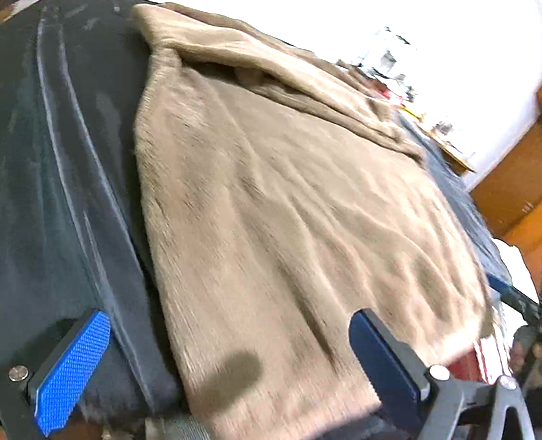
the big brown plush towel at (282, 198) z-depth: 20.8 cm
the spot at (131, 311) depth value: 11.7 cm
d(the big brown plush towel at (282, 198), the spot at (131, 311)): 13.0 cm
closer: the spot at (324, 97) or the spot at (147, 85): The spot at (147, 85)
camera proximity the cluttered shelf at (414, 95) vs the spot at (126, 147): The spot at (126, 147)
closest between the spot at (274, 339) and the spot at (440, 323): The spot at (274, 339)
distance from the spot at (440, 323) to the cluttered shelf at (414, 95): 268.4 cm
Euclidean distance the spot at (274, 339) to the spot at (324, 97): 31.1 cm
